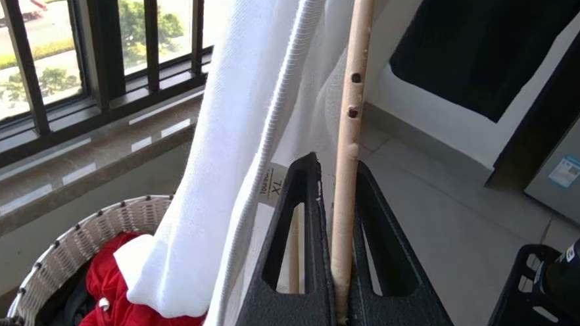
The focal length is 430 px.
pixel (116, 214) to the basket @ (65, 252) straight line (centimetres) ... 11.0
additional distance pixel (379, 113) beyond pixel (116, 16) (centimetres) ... 98.1
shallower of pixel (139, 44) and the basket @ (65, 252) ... basket @ (65, 252)
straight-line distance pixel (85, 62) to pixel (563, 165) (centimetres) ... 154.2
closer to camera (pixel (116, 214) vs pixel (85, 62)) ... pixel (116, 214)
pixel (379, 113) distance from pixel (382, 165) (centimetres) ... 28.4
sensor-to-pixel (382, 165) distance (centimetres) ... 176.7
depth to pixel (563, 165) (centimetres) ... 150.3
